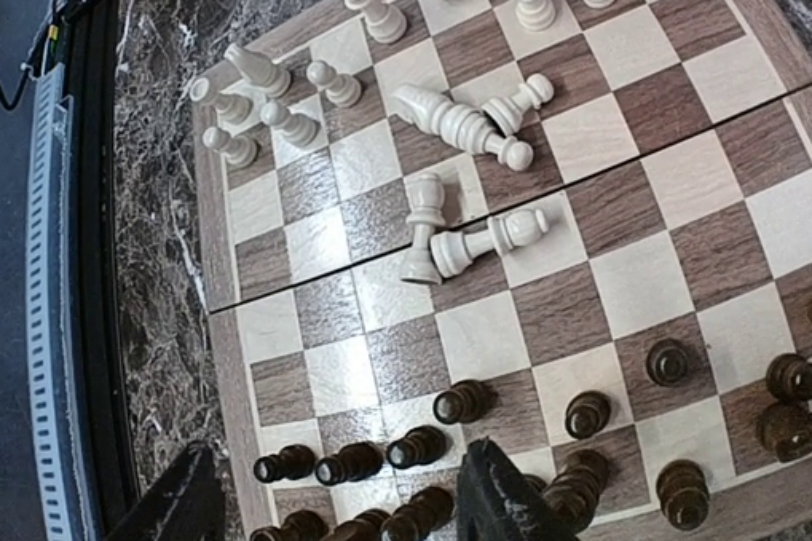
vertical distance from gripper axis to the board at column 683, row 55 (end-effector frame), in cm? A rough figure will do. Number only. Positive means down.
-6
vertical distance from gripper axis to the white rook at column 386, row 21 (end-effector frame), in cm? A rough figure will do. Number only. Use signs: + is down.
-5
how much left or right till im lined up with the white rook at column 386, row 21
Answer in cm. A rough figure will do. Number only. Count right as positive.
2
Relative to my fingertips, how far to the side is the board at column 683, row 55, in cm? A rough figure will do. Number only. Positive means right.
13
Need depth of the white rook at column 386, row 21 from the camera. Answer in cm. A rough figure will do. Number only.
24
Report the distance the board at column 683, row 55 lies ahead of the fingertips along the gripper's heading. Answer in cm. A rough figure will do. Number only.
12
